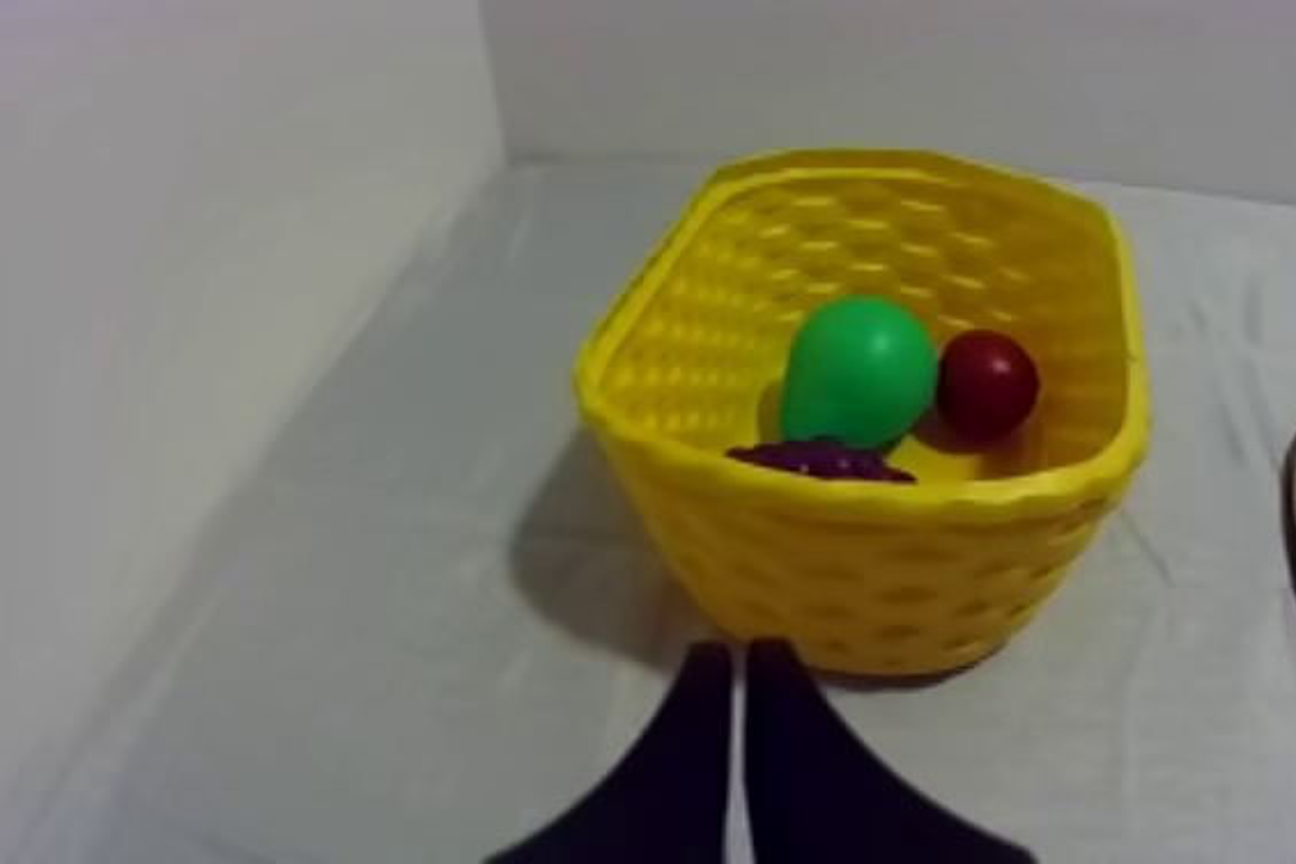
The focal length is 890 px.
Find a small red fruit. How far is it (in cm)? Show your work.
Pixel: (986, 373)
Edge pixels: (986, 332), (986, 442)
Size in pixels = 442 − 332 = 110 px
Real size ≈ 5.1 cm
Depth = focal length × real size / size in pixels = 890 × 5.1 / 110 = 41.3 cm
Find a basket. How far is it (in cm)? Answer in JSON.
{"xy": [897, 575], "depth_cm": 25.9}
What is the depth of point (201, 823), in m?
0.294
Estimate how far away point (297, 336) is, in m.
0.486
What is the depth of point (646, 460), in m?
0.264
